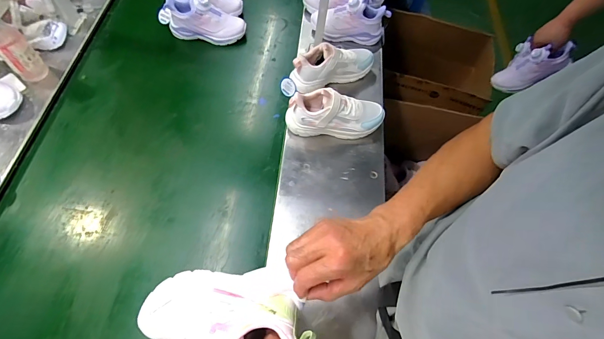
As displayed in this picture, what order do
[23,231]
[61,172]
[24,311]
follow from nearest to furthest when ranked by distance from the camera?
1. [24,311]
2. [23,231]
3. [61,172]

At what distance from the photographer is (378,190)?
717 mm

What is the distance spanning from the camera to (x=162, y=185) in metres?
0.740

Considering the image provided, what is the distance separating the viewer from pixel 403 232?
378 millimetres

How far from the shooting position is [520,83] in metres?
1.033

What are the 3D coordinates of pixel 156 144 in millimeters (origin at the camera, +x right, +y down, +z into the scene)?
(-362, -62, 797)

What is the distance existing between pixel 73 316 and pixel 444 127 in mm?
1258

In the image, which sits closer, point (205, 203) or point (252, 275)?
point (252, 275)

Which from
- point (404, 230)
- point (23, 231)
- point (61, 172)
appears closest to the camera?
point (404, 230)

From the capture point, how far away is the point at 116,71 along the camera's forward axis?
0.871 metres

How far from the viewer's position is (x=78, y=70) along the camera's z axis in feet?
2.813

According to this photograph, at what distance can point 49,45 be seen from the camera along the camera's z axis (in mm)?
818

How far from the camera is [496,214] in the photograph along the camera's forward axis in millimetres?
289

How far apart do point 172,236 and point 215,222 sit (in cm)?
8.9

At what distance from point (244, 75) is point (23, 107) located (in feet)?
1.692

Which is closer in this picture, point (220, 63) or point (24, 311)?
point (24, 311)

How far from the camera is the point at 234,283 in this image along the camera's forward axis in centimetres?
37.8

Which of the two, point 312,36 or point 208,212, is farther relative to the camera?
point 312,36

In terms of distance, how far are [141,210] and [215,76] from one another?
404 millimetres

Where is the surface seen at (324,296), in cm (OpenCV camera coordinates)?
(2.6, 14.3, 36.4)

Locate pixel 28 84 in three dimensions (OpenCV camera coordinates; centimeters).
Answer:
(-66.5, -20.7, 78.3)

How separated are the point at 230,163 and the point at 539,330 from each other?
0.653m

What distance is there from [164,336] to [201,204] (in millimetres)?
362
